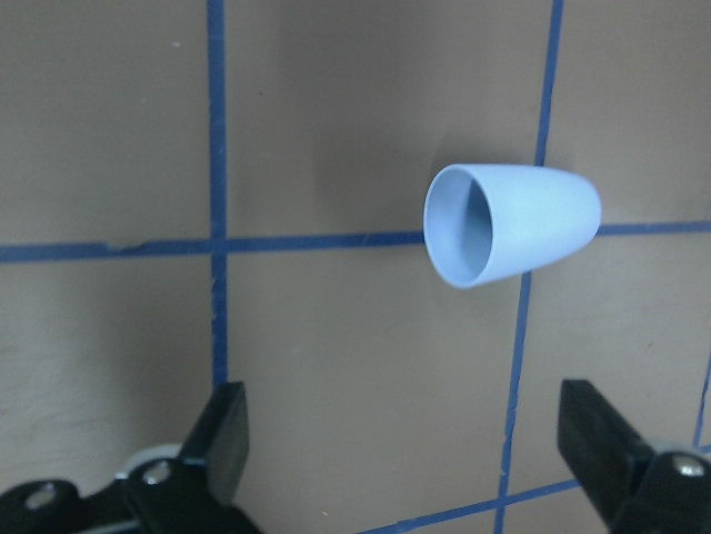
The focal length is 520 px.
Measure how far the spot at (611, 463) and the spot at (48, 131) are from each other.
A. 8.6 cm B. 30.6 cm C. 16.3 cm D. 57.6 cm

B.

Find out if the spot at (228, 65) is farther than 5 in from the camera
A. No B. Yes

B.

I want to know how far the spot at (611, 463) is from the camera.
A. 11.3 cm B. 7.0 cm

A.

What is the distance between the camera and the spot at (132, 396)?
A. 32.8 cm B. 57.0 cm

A.

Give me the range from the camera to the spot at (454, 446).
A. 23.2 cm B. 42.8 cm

B.

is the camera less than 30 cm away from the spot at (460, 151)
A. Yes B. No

B.

